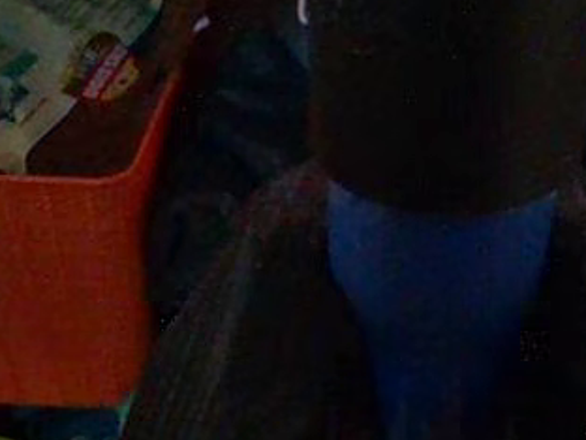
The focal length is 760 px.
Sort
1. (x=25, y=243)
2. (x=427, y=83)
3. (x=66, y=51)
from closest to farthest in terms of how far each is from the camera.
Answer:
(x=427, y=83)
(x=25, y=243)
(x=66, y=51)

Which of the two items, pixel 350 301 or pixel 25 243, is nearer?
pixel 350 301

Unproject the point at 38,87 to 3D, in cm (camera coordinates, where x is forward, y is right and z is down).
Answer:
(47.1, -15.7, -8.2)

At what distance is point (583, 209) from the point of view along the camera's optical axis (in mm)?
70

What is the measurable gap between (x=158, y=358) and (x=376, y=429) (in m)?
0.022

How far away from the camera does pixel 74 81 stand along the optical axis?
0.478 m

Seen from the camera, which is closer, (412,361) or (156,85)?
(412,361)

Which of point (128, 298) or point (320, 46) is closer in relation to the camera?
point (320, 46)

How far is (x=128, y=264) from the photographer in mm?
421

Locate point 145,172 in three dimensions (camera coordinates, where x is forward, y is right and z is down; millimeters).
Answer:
(398, -76, -25)

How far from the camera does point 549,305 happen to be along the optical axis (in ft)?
0.220

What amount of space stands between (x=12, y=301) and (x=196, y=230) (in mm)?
111

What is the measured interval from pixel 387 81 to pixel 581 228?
0.026 meters

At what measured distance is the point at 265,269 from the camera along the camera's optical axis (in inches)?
2.61

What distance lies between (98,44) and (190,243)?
154 millimetres

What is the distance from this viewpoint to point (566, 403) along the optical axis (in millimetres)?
63

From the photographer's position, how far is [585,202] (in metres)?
0.071

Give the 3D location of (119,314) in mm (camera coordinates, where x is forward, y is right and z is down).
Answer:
(446, -98, 53)

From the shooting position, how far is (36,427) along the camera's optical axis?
62.3cm

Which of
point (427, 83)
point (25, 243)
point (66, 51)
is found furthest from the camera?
point (66, 51)

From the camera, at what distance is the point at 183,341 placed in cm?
6.6
